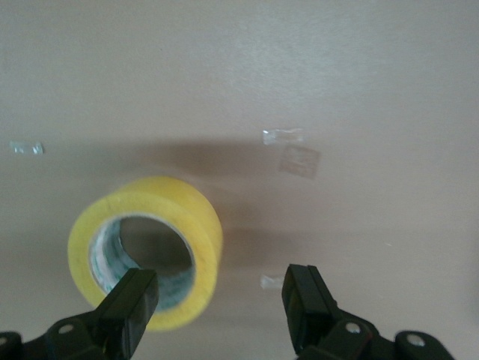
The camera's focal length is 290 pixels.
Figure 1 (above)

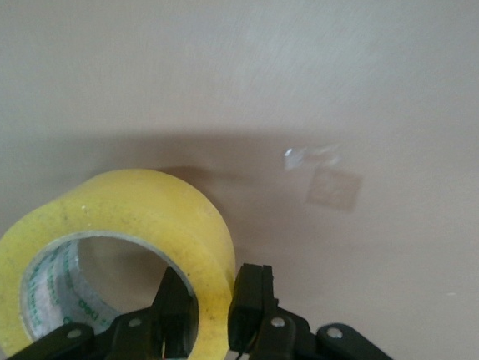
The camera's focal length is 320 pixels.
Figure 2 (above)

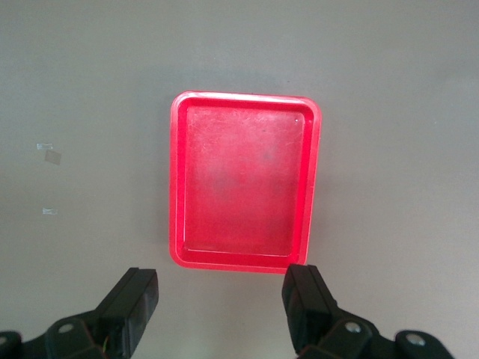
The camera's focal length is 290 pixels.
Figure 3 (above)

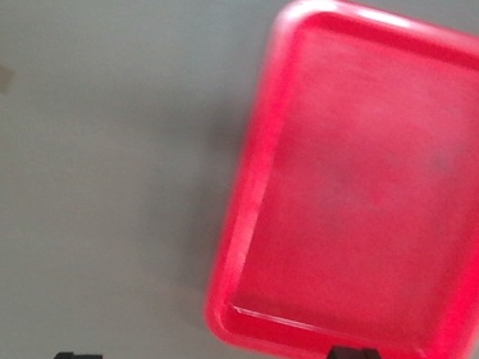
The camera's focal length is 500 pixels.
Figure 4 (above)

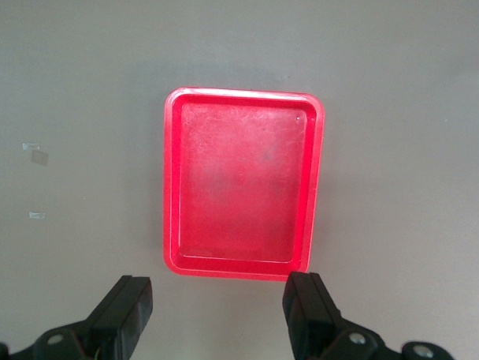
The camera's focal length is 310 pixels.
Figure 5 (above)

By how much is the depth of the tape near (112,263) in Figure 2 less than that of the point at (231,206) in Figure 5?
356 millimeters
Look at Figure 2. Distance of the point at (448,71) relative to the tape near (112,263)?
228 millimeters
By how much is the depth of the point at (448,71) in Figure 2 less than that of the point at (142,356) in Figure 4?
353 millimeters
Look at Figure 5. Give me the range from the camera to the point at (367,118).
525 millimeters
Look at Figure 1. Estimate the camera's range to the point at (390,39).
211 millimeters
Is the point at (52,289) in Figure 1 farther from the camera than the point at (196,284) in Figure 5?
no
